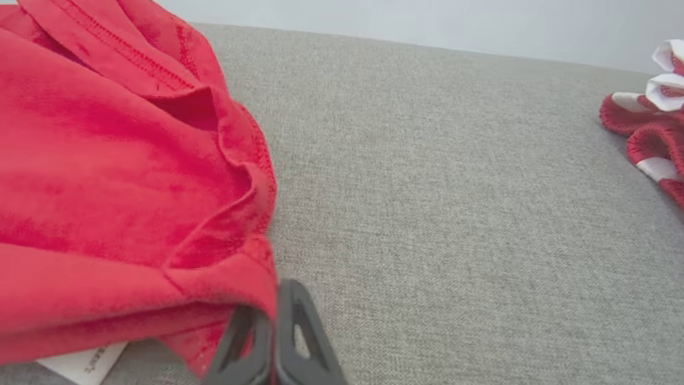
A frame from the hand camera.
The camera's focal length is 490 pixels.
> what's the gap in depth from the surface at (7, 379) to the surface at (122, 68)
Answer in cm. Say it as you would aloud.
Eight centimetres
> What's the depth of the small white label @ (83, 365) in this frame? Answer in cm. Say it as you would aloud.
Twelve centimetres
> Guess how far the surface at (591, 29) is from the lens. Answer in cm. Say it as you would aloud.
Fifty-seven centimetres
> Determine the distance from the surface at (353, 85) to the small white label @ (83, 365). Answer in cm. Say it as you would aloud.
Twenty-one centimetres
